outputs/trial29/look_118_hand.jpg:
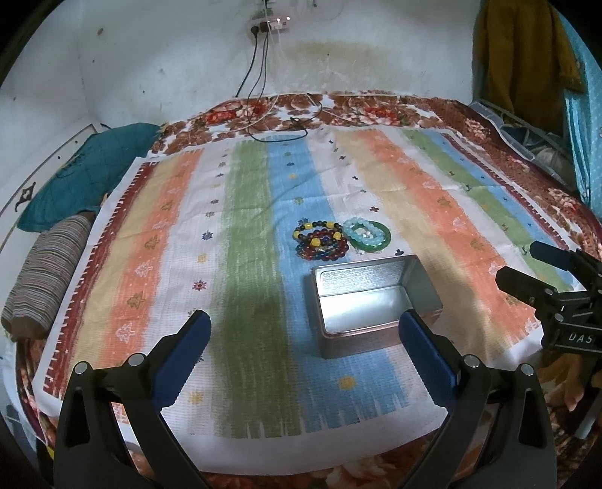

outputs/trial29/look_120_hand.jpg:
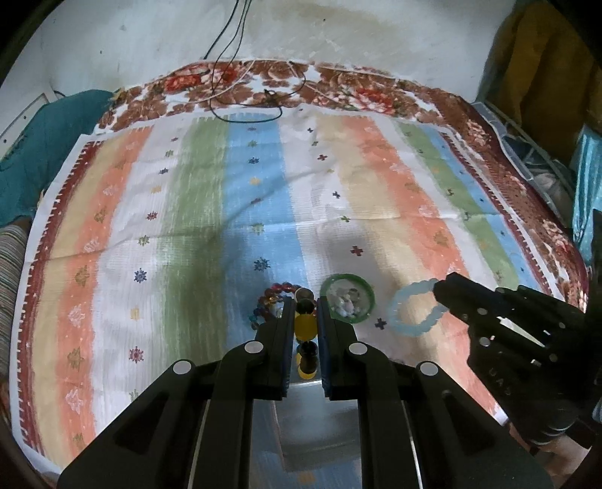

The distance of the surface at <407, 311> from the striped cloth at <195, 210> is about 14.3 in.
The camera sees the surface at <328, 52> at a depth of 25.4 in.
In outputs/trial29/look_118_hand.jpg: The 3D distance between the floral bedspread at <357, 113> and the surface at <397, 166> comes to 16.5 in.
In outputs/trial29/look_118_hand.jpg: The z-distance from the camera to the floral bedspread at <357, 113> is 32.3 in.
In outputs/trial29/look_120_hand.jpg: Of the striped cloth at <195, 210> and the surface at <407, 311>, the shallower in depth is the surface at <407, 311>.
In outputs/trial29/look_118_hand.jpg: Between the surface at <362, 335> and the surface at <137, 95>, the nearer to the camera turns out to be the surface at <362, 335>.
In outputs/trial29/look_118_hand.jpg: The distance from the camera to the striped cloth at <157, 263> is 14.3 in.
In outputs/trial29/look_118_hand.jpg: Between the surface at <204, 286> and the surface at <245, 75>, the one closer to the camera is the surface at <204, 286>.
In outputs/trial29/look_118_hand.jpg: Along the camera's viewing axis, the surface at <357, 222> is 16.1 in out.
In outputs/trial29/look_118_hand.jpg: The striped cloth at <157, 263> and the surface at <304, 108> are 32.5 in apart.
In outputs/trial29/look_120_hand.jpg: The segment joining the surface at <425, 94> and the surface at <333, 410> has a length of 43.8 in.
